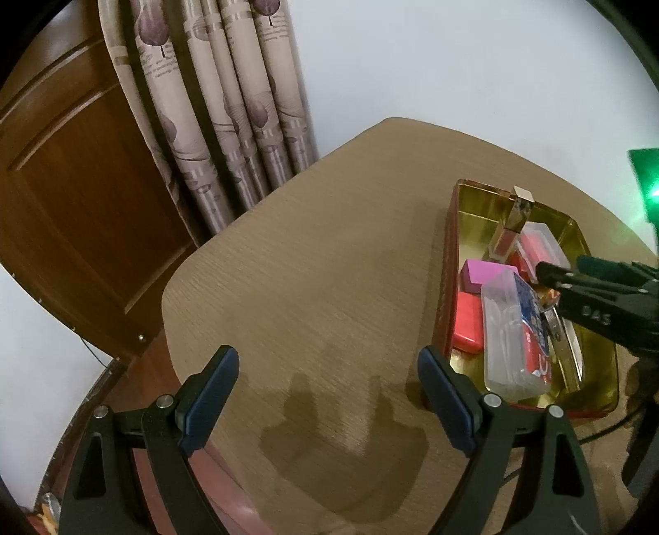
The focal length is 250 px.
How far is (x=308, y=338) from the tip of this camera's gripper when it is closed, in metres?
0.073

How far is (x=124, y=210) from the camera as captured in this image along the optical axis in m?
0.482

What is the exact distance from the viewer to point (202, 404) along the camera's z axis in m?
0.071

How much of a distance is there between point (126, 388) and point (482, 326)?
113.6 cm

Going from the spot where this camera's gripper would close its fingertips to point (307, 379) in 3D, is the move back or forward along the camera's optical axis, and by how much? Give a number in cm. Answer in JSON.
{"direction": "forward", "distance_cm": 5.0}

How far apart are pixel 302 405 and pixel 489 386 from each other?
0.132m

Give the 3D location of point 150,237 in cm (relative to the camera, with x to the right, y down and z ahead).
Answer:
(-52.4, -13.1, 59.2)

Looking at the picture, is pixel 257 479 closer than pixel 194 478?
No

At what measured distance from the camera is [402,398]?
0.538ft

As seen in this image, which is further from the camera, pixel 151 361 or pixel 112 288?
pixel 151 361

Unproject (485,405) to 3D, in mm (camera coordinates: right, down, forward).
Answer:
(50, 40, 65)

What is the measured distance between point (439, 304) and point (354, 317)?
0.239 feet

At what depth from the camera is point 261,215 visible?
306mm

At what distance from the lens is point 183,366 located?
0.193 m

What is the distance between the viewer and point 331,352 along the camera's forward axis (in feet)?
0.628

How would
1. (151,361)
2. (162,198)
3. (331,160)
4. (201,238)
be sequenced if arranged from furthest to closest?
(151,361)
(201,238)
(162,198)
(331,160)

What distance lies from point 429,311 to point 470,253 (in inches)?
3.38

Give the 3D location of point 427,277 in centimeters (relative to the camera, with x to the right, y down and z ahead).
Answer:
(8.8, -0.5, 22.3)

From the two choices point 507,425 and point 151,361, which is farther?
point 151,361

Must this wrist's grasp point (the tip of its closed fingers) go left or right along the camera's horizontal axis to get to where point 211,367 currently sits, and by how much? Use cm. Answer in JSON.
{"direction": "left", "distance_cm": 4.6}

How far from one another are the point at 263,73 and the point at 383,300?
624 mm

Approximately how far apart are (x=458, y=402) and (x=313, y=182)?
330mm

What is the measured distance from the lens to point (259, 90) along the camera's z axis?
1.585 ft

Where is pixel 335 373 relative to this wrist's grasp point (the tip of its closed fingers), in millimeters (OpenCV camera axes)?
(3, 32, 51)

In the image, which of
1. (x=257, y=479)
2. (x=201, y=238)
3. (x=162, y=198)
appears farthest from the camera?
(x=201, y=238)

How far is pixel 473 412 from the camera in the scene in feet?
0.206

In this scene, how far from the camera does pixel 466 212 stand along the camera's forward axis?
0.863 feet
